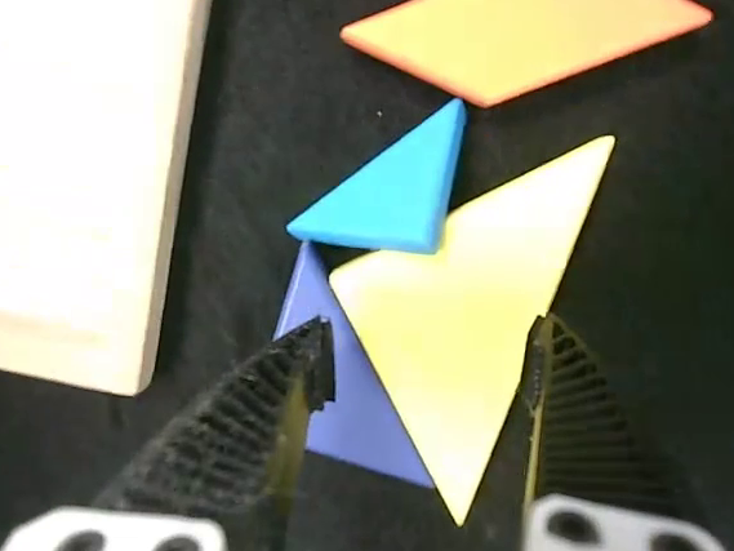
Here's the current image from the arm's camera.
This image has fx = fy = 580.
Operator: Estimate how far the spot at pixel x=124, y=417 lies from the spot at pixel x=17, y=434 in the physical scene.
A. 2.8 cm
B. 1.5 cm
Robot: A. 2.8 cm
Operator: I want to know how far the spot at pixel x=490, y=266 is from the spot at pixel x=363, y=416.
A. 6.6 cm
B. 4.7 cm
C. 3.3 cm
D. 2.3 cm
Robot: B. 4.7 cm
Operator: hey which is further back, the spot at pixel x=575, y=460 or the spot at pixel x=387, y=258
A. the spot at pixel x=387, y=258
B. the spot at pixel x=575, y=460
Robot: A. the spot at pixel x=387, y=258
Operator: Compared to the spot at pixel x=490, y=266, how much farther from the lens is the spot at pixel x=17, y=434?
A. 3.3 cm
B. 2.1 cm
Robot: B. 2.1 cm
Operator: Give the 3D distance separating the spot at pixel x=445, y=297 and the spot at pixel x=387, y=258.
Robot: 1.6 cm
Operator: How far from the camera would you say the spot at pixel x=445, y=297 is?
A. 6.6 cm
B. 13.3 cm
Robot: B. 13.3 cm
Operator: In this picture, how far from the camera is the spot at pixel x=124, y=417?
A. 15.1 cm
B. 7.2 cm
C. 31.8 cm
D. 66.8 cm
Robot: A. 15.1 cm
